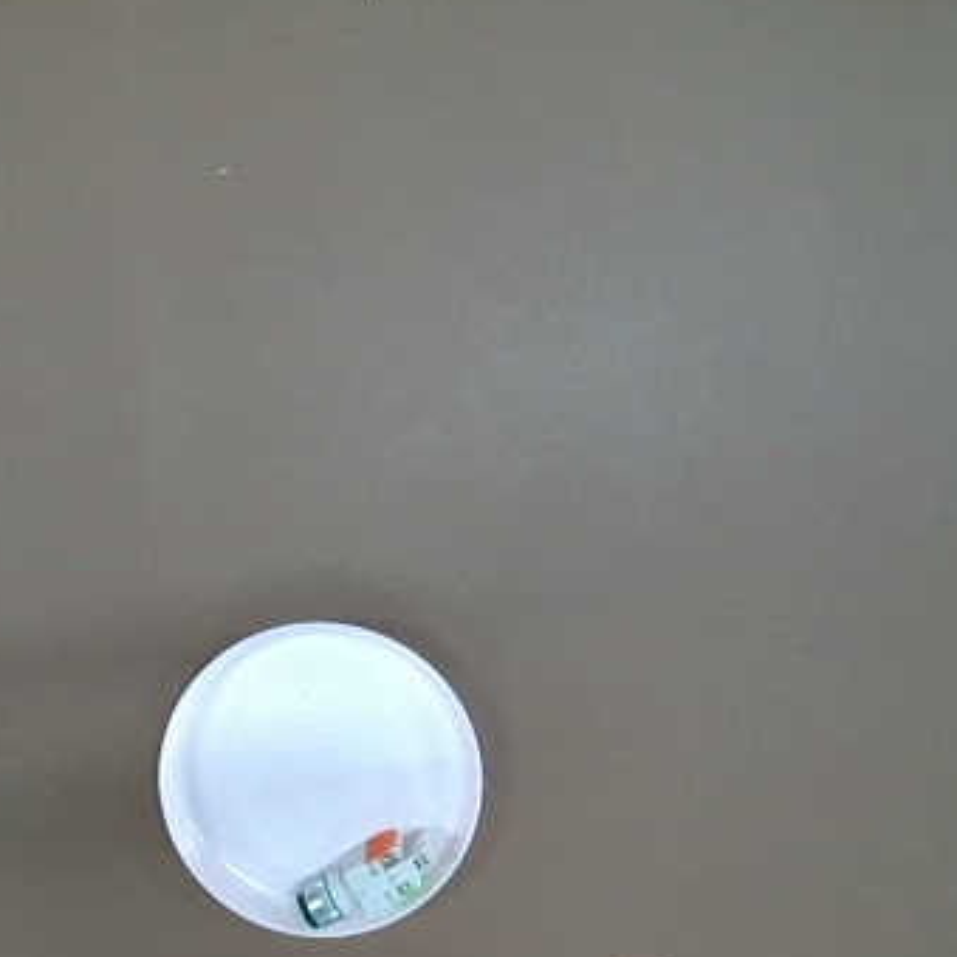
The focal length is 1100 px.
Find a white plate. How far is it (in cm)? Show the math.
Pixel: (320, 735)
Edges: (159, 780), (481, 780)
Span in the image = 481 - 159 = 322 px
Physical span ≈ 18.6 cm
Depth = focal length · physical span / span in the image = 1100 · 18.6 / 322 = 63.5 cm
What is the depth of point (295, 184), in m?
0.606
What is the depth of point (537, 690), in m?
0.632
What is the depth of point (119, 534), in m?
0.631
